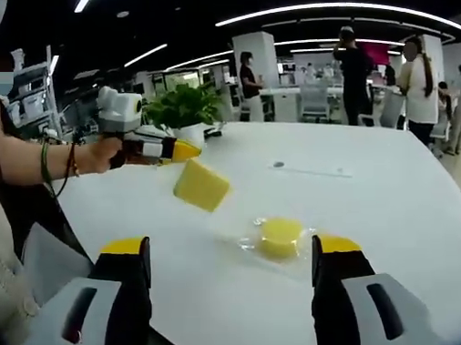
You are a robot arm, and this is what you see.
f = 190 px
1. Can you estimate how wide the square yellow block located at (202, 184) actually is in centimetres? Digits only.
8.4
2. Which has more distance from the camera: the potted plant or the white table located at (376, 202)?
potted plant
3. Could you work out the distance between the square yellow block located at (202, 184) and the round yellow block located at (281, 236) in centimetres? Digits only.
16.8
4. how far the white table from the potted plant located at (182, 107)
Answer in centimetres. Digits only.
73.2
